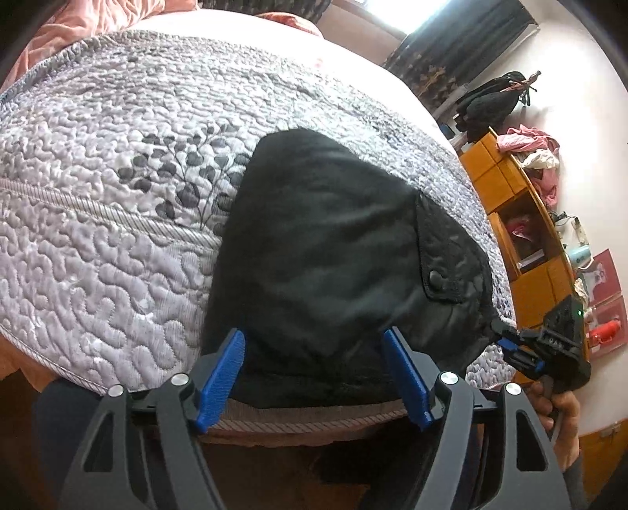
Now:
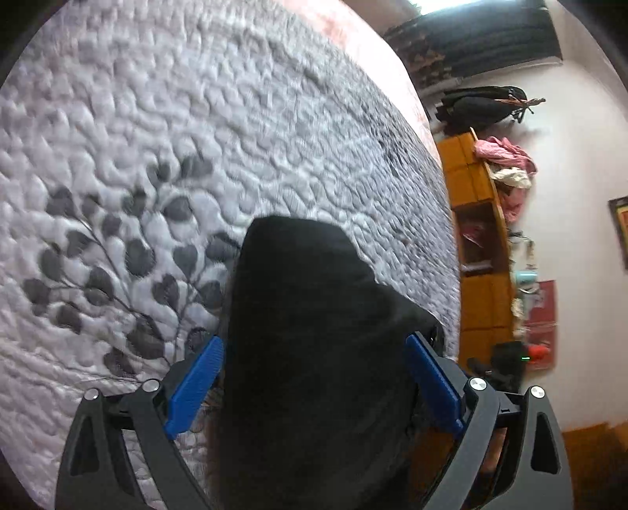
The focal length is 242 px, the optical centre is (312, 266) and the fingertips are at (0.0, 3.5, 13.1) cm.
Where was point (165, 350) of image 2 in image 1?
[199, 203]
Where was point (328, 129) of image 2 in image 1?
[320, 116]
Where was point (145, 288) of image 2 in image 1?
[195, 170]
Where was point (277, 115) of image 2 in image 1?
[279, 108]
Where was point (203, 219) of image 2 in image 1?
[233, 147]
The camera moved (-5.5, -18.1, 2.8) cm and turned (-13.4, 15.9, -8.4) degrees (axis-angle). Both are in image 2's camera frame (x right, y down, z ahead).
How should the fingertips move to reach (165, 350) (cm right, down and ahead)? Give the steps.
Match in image 1: (199, 203)
Lens distortion: too large to triangulate
Depth by eye ~ 12.7 cm
Right of the camera ~ -9.5 cm
Down from the camera ~ 5.5 cm
From the fingertips = (right, down, depth) - fingertips = (-9.5, 5.5, 12.7) - (0.0, 3.5, 13.1) = (-9.5, 2.0, -0.4) cm
Between the fingers? no
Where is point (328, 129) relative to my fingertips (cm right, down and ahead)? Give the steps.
Match in image 1: (320, 116)
Lens distortion: too large to triangulate
Depth by eye ~ 27.2 cm
Right of the camera ~ 2.0 cm
Down from the camera ~ -17.4 cm
From the fingertips = (right, down, depth) - fingertips = (2.0, -17.4, 27.2) - (0.0, 3.5, 13.1) = (2.0, -20.9, 14.1) cm
Between the fingers? no
